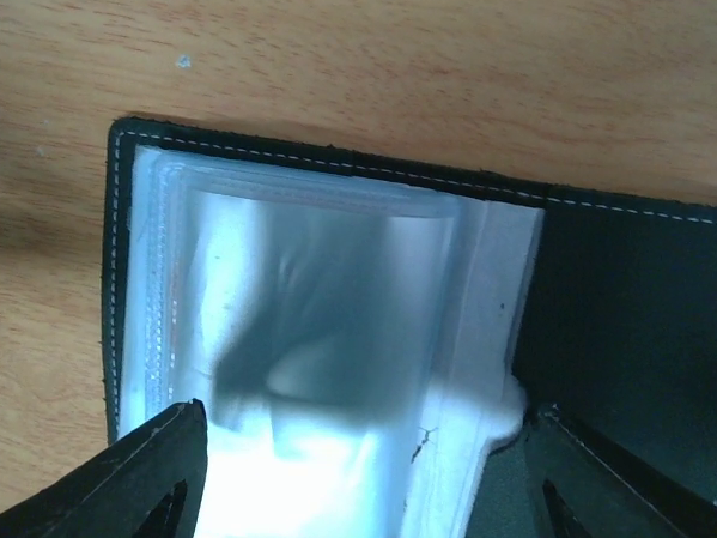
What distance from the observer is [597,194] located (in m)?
0.099

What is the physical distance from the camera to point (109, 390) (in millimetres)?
129

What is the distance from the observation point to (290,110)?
105 millimetres

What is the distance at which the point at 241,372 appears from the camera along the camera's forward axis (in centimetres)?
10.6

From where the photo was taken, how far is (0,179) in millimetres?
118

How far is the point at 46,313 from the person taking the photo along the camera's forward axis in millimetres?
127

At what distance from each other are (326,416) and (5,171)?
101 mm

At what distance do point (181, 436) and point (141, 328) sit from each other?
0.036 m

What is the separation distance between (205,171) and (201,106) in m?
0.021

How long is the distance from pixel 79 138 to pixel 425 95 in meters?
0.083

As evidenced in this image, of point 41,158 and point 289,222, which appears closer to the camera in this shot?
point 289,222

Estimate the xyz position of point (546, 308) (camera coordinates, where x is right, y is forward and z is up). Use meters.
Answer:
(0.042, 0.104, -0.009)

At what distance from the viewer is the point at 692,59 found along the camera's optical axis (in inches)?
3.60

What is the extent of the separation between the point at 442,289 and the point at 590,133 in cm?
4.5

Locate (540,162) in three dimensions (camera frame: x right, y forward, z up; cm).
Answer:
(3.9, 10.0, 2.3)

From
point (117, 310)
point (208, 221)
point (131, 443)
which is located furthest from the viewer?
point (117, 310)

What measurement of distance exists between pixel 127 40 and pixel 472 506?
13.9 cm

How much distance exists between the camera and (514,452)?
0.372 feet

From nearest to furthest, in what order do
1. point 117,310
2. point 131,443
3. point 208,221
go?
point 131,443
point 208,221
point 117,310

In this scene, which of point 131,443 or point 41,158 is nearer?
point 131,443

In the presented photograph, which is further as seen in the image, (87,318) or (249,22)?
(87,318)

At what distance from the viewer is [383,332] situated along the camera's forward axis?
0.333 ft

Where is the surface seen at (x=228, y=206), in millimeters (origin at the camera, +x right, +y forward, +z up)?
(-26, 95, 13)
